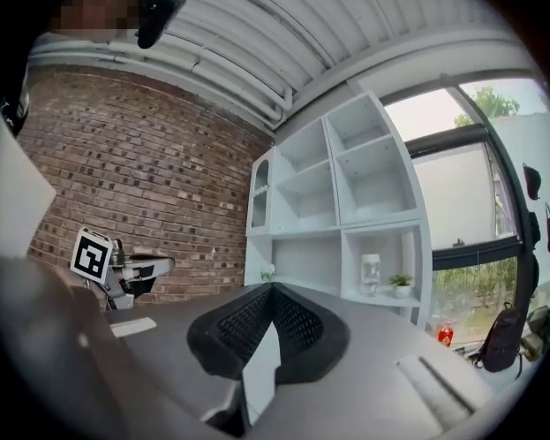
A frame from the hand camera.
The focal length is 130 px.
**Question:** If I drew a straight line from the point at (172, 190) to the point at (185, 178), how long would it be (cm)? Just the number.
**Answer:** 13.0

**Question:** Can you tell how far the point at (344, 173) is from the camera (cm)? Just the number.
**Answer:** 58.7

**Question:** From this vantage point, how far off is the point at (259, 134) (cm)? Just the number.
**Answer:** 138.4

